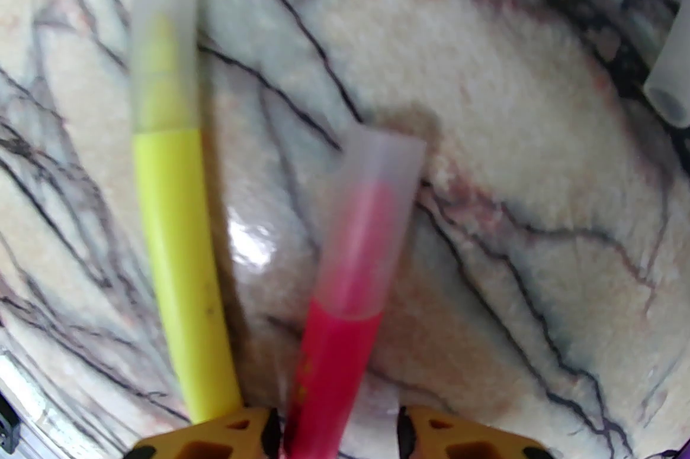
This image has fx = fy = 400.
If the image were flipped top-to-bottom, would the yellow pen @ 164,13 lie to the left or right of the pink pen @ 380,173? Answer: left
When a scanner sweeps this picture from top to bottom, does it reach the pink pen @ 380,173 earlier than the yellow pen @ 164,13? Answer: no
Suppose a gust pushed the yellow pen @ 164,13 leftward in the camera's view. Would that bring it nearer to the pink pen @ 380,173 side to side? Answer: no
